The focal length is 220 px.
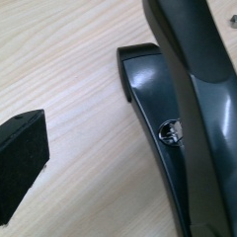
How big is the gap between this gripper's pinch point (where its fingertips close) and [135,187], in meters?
0.085

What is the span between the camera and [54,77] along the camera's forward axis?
0.693ft

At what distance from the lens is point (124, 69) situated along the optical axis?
19.3cm

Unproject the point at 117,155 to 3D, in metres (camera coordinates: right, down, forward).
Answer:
(0.000, 0.032, 0.185)

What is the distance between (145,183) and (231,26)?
0.224 m

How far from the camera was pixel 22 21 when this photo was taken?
23.6cm

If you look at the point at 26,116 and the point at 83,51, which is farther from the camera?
the point at 83,51

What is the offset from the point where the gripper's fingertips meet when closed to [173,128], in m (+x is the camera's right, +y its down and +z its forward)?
(0.027, 0.006, 0.062)

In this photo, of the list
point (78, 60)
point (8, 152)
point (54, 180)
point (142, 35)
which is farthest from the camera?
point (142, 35)

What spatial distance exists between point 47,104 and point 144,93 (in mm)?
88

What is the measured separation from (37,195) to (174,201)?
0.343 feet

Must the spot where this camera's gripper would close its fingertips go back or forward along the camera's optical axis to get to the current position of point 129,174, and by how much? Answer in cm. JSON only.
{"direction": "forward", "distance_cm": 6.9}

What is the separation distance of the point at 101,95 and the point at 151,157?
0.075 m

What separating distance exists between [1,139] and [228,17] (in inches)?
11.76

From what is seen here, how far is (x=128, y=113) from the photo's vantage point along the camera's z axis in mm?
202

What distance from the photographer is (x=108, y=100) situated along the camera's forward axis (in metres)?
0.206

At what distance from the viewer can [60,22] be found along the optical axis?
24.0 centimetres

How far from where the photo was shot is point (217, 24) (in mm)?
259

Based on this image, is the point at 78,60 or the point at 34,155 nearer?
the point at 34,155

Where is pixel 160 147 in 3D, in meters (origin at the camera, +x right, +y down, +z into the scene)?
(0.033, 0.023, 0.167)

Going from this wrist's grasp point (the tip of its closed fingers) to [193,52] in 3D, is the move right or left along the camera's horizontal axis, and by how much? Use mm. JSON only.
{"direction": "right", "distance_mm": 22}

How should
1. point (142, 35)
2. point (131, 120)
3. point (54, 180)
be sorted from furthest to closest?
1. point (142, 35)
2. point (131, 120)
3. point (54, 180)

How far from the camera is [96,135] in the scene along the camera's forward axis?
19.1 cm

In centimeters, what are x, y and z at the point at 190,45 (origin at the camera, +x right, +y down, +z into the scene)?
(3.8, -3.9, 11.1)

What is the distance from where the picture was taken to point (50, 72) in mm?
213

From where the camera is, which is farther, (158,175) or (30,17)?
(30,17)
